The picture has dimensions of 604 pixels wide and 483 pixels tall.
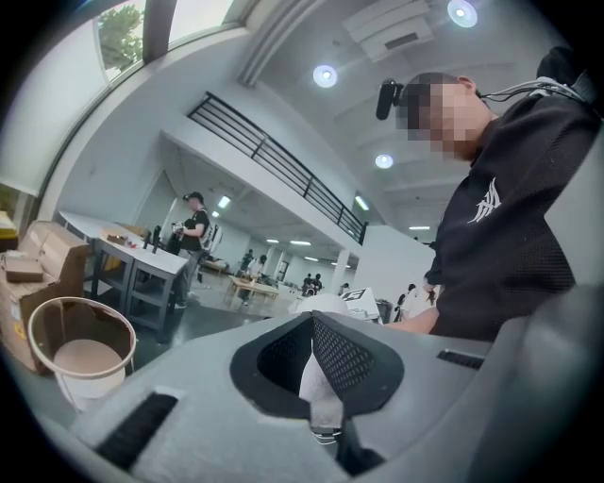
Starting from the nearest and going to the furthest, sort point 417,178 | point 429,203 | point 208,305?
point 208,305 < point 417,178 < point 429,203

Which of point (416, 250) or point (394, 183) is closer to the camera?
point (416, 250)

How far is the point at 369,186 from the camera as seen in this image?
532.8 centimetres

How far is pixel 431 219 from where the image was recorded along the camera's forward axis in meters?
6.120

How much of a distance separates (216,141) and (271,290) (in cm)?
363.8

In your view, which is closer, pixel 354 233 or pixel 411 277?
pixel 411 277

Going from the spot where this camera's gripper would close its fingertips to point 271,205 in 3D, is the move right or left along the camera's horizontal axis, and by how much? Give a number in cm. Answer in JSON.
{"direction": "left", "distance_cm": 102.1}

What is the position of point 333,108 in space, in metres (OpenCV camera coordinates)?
(0.814, -4.054, 3.408)

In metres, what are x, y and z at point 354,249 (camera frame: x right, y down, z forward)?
(1.651, 0.288, 4.835)

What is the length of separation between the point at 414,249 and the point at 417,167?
10.605 feet

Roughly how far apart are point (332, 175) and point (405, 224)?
232.80 inches

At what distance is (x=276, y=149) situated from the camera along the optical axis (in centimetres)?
296.7

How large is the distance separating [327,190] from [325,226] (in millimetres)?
1139

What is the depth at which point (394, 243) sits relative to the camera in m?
4.280

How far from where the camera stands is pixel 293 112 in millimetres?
3086

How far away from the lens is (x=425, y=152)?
11.847ft

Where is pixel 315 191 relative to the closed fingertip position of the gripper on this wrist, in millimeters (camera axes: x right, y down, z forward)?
(229, -1390, 3636)

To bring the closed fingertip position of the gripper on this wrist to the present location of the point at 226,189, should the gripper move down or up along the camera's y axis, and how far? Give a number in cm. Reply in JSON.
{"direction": "up", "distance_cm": 152.1}

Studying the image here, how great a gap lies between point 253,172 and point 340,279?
12.602 feet

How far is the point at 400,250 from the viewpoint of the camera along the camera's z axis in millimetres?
4063

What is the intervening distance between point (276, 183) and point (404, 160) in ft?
15.808

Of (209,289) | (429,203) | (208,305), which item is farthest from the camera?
(429,203)

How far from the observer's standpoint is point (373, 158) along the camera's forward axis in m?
4.751

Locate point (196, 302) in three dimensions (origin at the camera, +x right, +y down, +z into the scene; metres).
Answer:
(-2.111, 1.175, 2.224)

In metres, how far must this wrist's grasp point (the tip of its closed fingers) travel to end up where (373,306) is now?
0.183

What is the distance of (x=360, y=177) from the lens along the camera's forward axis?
4.950 meters

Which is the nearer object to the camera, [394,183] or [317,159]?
[317,159]
